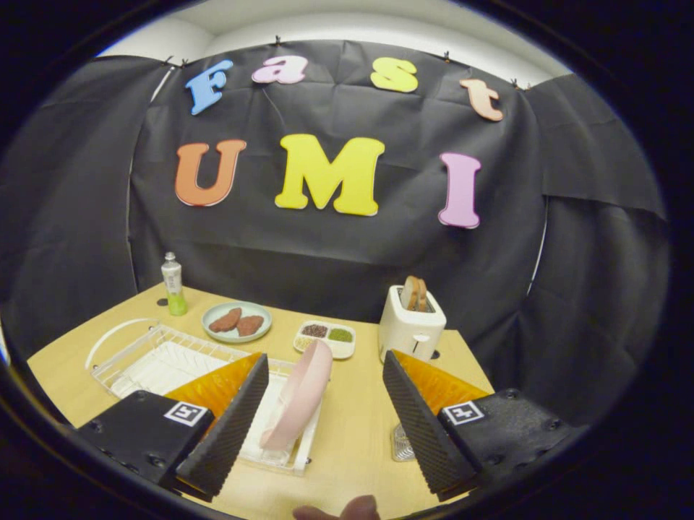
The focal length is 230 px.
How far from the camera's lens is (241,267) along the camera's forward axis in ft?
2.57

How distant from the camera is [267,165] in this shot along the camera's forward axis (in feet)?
2.30

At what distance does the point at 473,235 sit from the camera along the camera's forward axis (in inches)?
29.70

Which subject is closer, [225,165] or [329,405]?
[329,405]

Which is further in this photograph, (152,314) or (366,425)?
(152,314)

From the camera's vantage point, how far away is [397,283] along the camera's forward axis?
31.46 inches

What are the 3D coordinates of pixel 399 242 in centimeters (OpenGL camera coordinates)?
(17.5, 6.8, -76.1)

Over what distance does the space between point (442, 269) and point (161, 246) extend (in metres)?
1.12

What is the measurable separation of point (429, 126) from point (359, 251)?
603 mm

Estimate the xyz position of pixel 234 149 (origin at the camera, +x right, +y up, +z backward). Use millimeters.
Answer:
(-391, 459, -673)

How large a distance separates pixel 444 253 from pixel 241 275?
736 millimetres

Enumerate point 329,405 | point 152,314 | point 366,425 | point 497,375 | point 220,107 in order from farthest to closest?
point 497,375 > point 220,107 > point 152,314 > point 329,405 > point 366,425

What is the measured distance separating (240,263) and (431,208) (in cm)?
70.7

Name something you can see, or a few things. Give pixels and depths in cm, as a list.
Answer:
- wooden counter [356,426]: 30.2 cm
- white dish rack [148,360]: 32.1 cm

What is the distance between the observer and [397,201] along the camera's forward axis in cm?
74.2

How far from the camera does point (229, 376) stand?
0.10m

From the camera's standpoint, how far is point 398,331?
1.551 feet

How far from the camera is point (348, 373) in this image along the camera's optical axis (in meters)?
0.46
